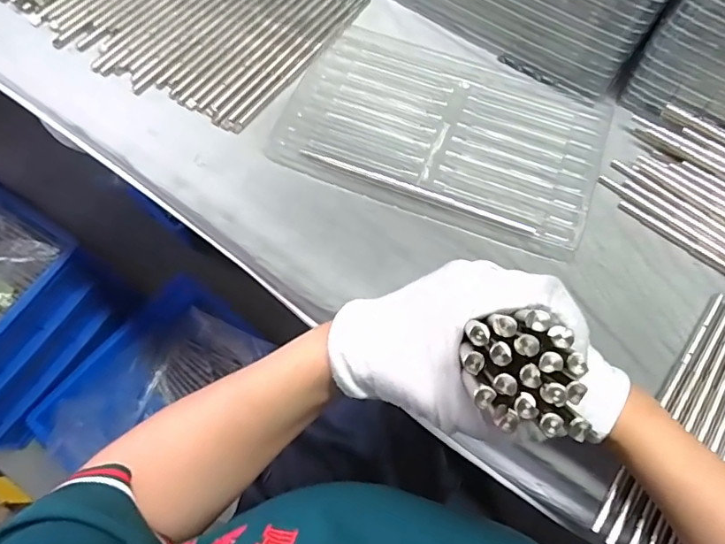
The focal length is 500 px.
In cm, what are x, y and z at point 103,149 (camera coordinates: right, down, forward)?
(-22.7, -10.9, 45.4)

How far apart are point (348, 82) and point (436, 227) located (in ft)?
0.560

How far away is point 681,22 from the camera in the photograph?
386 mm

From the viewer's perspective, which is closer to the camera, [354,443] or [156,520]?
[156,520]

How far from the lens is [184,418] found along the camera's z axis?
300 millimetres

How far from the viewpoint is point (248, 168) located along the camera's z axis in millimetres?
442

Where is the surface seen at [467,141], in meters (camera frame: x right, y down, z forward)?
(0.097, -0.119, 0.449)

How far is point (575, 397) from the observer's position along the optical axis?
17.1cm

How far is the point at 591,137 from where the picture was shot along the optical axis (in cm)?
44.5

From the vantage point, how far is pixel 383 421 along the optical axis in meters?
0.401

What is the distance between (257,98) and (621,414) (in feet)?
1.297

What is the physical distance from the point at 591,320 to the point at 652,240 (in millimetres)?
97

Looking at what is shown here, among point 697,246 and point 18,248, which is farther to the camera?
point 18,248

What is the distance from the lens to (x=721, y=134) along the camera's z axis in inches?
16.58

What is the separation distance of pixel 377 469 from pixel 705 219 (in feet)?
1.150

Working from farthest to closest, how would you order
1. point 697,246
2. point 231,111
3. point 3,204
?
point 3,204
point 231,111
point 697,246

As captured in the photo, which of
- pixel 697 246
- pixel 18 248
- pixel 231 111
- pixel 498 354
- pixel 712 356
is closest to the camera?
pixel 498 354

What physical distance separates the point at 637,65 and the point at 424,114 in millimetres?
197

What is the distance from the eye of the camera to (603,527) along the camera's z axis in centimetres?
32.5

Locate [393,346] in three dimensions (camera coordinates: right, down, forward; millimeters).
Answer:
(16, 37, 248)

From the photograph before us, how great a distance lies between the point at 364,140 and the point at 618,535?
1.191 ft

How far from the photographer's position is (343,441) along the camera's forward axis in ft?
1.335

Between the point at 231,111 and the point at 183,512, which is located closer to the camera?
the point at 183,512
